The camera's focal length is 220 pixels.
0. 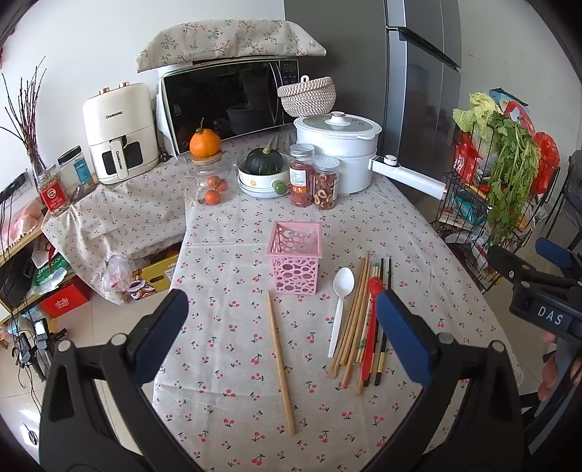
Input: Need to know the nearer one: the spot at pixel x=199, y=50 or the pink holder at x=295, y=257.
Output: pink holder at x=295, y=257
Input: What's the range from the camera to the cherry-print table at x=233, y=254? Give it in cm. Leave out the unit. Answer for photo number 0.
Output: 43.8
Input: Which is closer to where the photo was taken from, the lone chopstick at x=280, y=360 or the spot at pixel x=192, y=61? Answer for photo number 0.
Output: lone chopstick at x=280, y=360
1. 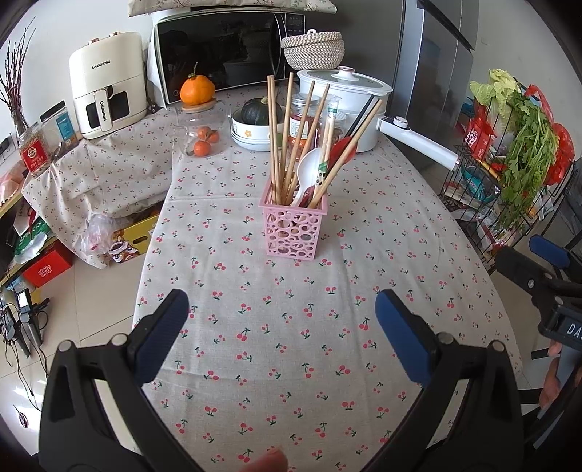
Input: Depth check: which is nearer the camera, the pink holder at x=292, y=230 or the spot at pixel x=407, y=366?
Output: spot at pixel x=407, y=366
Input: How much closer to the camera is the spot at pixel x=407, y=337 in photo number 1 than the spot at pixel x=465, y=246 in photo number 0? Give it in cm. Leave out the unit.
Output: 40.1
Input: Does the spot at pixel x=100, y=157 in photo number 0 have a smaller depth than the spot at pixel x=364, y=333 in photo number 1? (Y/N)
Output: N
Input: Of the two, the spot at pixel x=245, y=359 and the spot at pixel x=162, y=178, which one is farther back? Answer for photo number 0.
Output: spot at pixel x=162, y=178
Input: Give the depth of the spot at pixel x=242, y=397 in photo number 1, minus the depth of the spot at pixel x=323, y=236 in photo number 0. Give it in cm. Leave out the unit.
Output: -28.0
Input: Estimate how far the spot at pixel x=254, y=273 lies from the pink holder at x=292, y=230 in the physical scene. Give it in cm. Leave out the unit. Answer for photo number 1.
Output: 8.2
